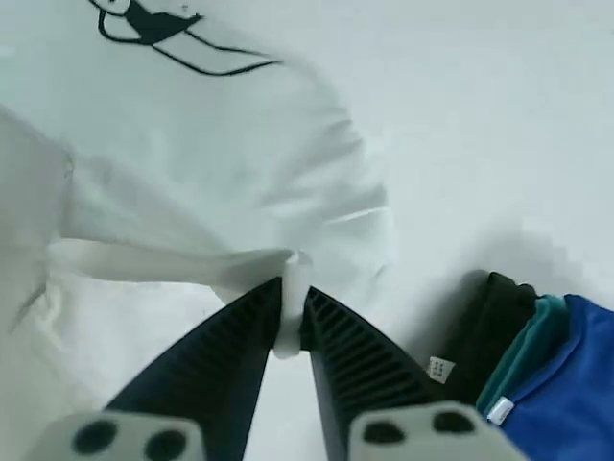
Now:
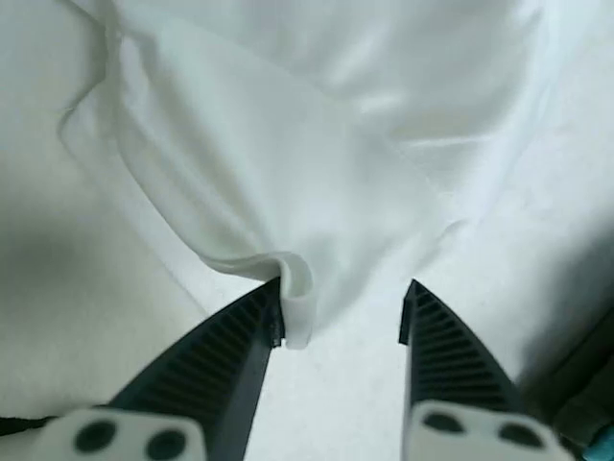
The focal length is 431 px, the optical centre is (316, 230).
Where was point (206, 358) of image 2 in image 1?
on the gripper
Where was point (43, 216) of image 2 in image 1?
[4, 382]
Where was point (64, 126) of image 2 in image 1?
[18, 320]
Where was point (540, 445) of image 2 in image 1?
on the gripper
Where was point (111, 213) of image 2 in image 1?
[51, 374]
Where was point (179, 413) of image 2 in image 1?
on the gripper
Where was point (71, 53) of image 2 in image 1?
[22, 274]
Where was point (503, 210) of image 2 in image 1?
hidden
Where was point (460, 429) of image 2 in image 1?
on the gripper
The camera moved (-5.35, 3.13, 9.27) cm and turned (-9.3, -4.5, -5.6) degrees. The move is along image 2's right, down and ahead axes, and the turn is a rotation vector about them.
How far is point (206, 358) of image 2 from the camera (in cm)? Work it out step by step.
Same point in image 1: it moves with the camera, so can't triangulate
Depth ≈ 9.6 cm
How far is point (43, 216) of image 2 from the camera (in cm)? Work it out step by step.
Same point in image 1: (4, 382)
Lens distortion: small
Corrected for the turn = (4, 382) rotated by (9.3, 4.5, 5.6) degrees = (54, 275)
Disparity in y = 275 − 216 = 59 px
Pixels from centre = 275 − 230 = 45 px
Depth = (focal length × move down − pixels from centre × move ahead) / disparity = (431 × 3.13 − 45 × 9.27) / 59 = (1349.03 − 417.15) / 59 = 931.88 / 59 = 15.8 cm
